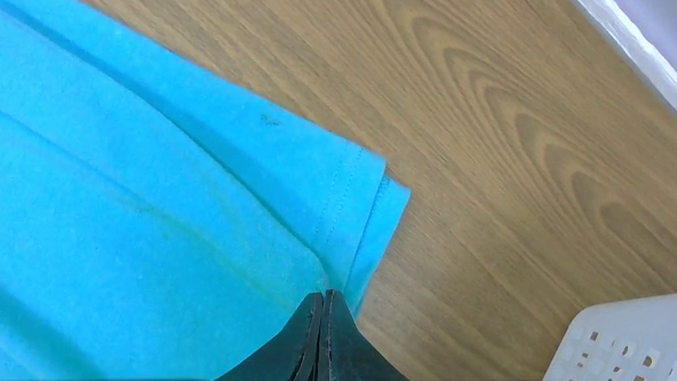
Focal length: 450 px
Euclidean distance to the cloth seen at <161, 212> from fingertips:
9.7 centimetres
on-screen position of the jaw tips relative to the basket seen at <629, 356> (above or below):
above
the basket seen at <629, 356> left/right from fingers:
11.1 centimetres to the right
